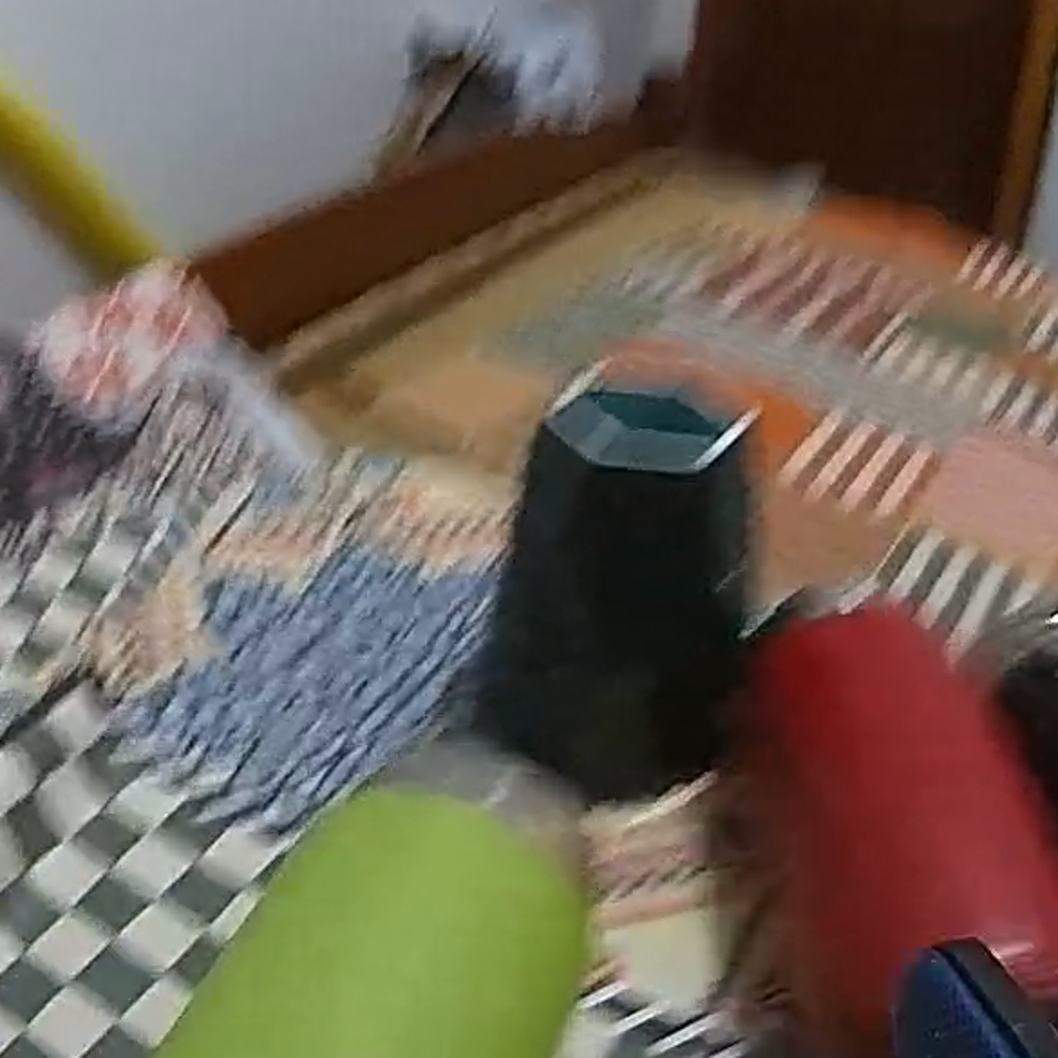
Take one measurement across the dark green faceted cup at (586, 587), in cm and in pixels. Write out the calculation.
Real span ≈ 6.1 cm
Endpoints: (497, 570), (751, 620)
Span in the image = √((751 - 497)² + (620 - 570)²) = 259 px
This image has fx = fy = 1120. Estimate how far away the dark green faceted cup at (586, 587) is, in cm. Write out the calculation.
Distance from the camera = focal length · real span / span in the image = 1120 · 6.1 / 259 = 26.4 cm
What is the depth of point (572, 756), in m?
0.271
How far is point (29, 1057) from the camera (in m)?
0.209
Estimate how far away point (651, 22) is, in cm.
243.8
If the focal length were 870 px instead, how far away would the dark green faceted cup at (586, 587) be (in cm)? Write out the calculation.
Distance from the camera = focal length · real span / span in the image = 870 · 6.1 / 259 = 20.5 cm
